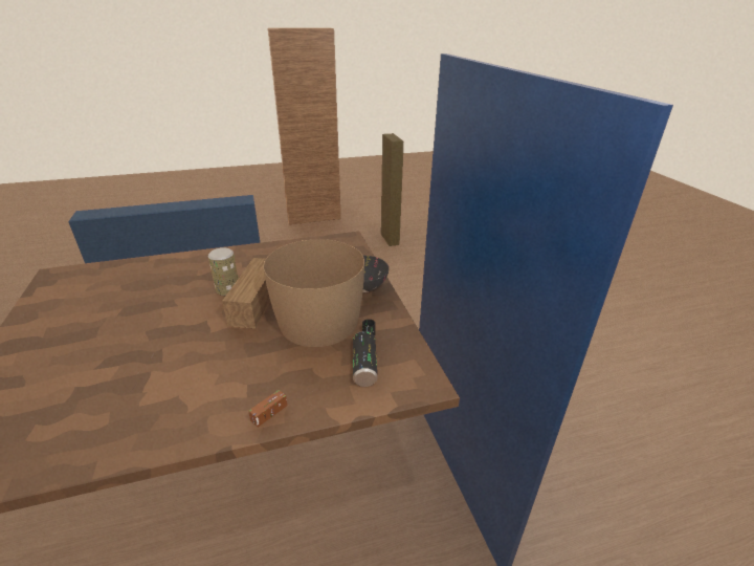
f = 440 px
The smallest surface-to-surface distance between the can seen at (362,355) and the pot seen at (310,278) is 3.4 centimeters.
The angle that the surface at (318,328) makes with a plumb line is 8°.
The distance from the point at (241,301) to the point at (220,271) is 16.6 centimeters.
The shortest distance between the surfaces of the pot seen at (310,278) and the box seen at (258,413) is 16.5 centimeters.
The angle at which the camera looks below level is 32°.
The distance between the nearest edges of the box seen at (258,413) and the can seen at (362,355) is 14.3 centimeters.
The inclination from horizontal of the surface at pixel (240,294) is 0°.
